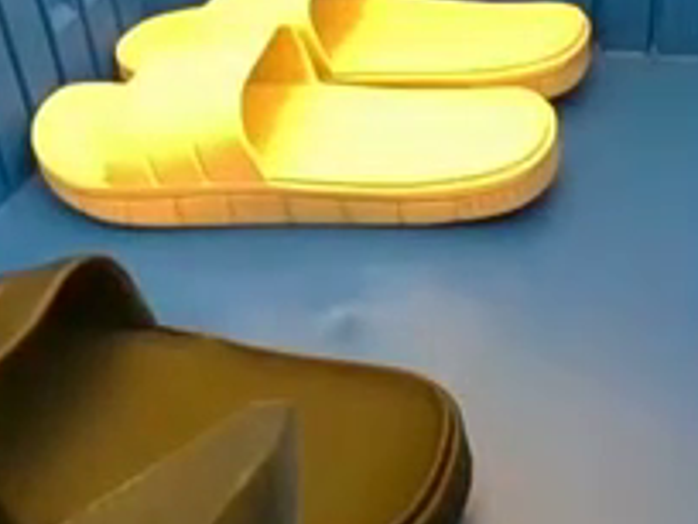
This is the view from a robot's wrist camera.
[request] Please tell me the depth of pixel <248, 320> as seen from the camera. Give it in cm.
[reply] 45.6 centimeters
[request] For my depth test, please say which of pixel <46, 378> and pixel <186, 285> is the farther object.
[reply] pixel <186, 285>
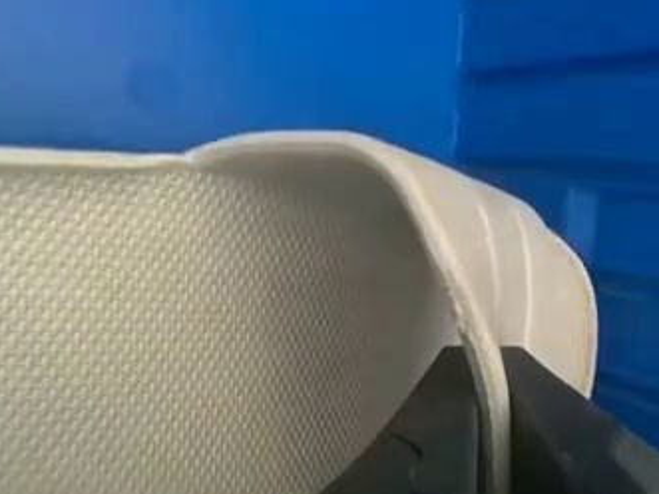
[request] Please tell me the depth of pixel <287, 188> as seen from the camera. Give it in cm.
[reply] 14.0 centimeters
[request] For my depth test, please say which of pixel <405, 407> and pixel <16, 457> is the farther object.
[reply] pixel <16, 457>
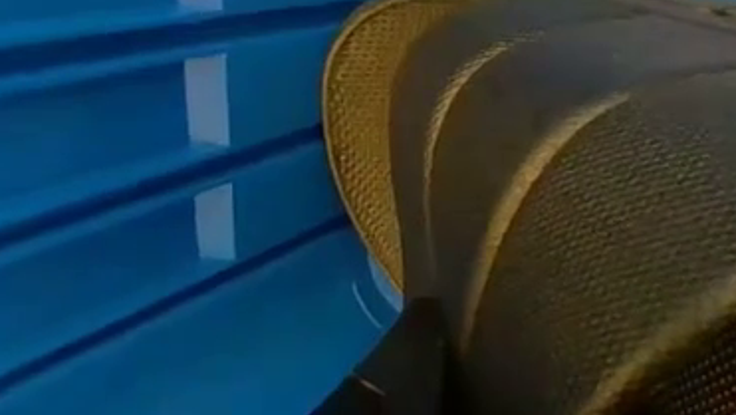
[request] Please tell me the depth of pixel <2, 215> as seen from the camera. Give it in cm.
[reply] 11.0 centimeters
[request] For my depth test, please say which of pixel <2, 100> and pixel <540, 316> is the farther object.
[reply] pixel <2, 100>
